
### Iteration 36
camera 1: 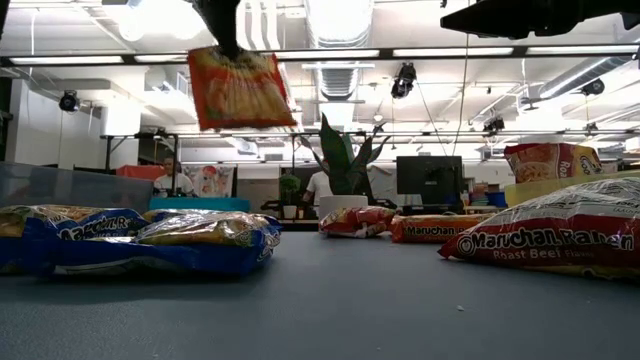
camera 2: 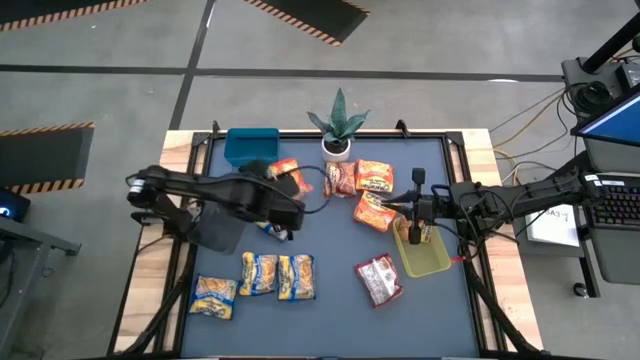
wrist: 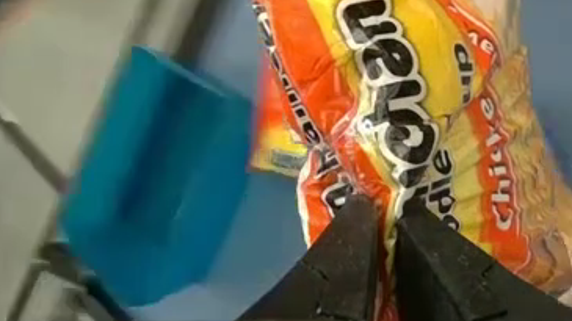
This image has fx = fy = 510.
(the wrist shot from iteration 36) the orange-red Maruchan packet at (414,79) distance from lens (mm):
98
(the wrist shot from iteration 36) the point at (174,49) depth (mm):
464

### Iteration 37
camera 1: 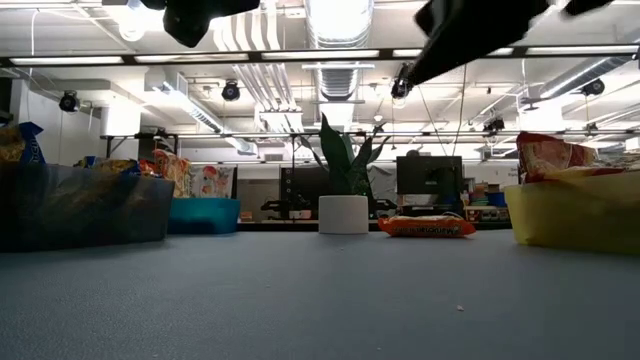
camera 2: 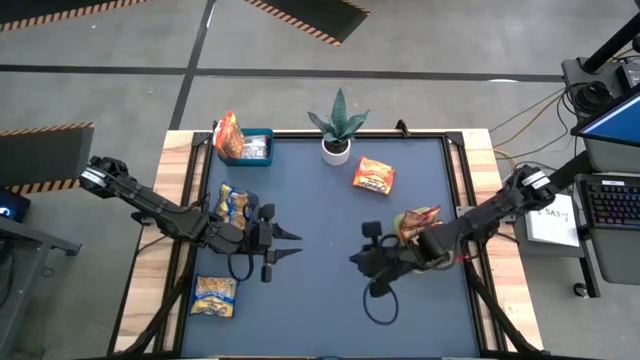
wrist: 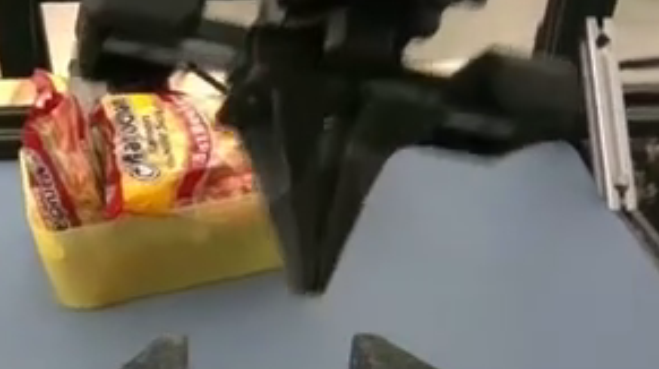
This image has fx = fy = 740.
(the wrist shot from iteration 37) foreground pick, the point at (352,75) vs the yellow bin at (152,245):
point at (352,75)
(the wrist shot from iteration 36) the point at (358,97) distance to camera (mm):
99
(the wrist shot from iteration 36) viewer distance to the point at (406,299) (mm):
85
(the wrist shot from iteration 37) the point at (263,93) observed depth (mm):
263
